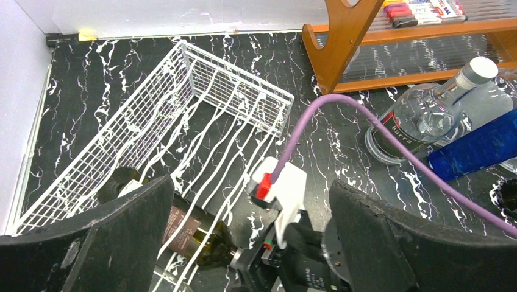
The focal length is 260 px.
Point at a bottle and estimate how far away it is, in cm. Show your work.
Position in the image: (485, 147)
Endpoints: (470, 132), (488, 166)
Apparent size = √((488 - 470)² + (166 - 132)²) = 38 px
Real size ≈ 6.0 cm
Depth = focal length × real size / apparent size = 260 × 6.0 / 38 = 41.1 cm
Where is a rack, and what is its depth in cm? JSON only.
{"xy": [415, 55], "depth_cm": 62.9}
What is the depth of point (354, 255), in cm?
11.1
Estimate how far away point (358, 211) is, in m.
0.107
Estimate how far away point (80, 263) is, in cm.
7.0
